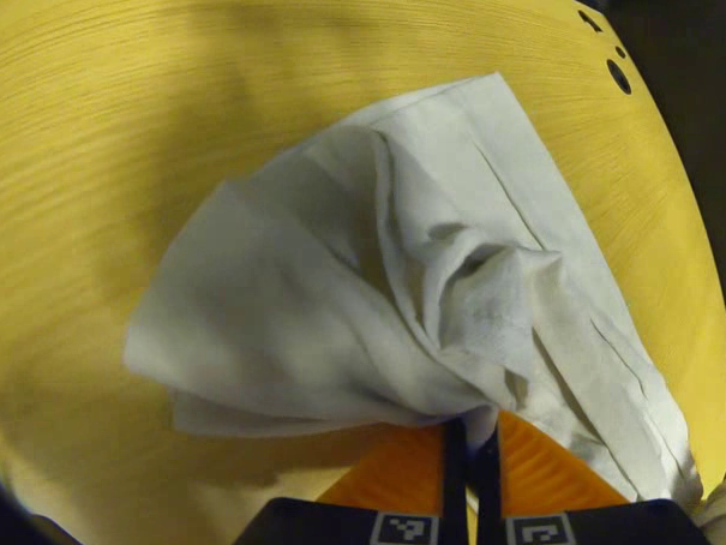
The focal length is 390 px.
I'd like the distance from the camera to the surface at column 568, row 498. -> 2.7 in or so.
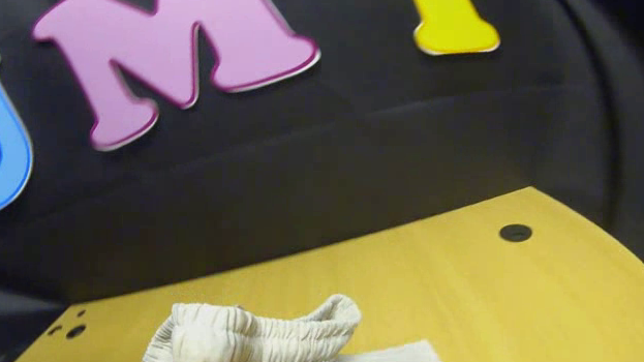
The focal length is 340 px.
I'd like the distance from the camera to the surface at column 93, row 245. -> 19.5 in or so.
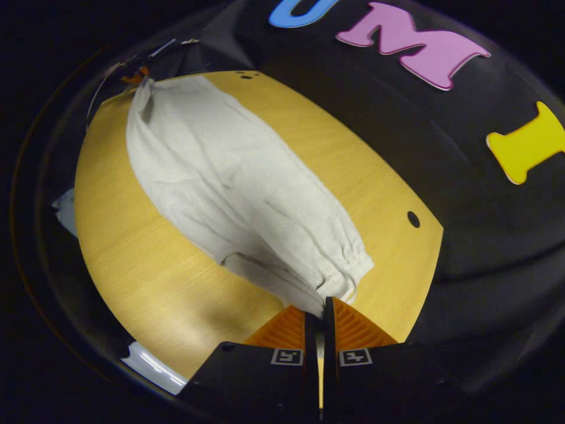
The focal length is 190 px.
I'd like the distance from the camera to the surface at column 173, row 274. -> 7.3 in or so.
